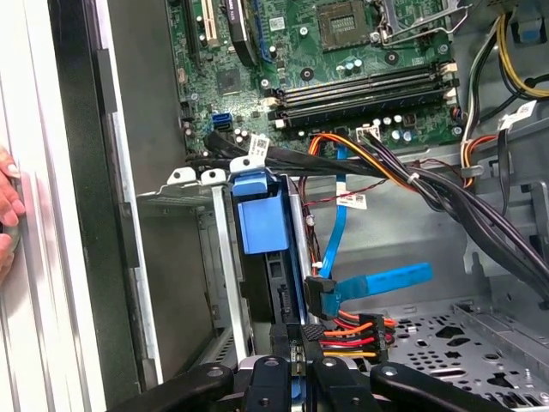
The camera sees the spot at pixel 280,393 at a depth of 9cm.
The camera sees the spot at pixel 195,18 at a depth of 31cm.
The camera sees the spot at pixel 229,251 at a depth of 17cm.
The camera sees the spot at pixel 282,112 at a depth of 29cm.
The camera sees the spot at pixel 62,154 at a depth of 35cm.
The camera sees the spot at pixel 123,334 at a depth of 16cm.
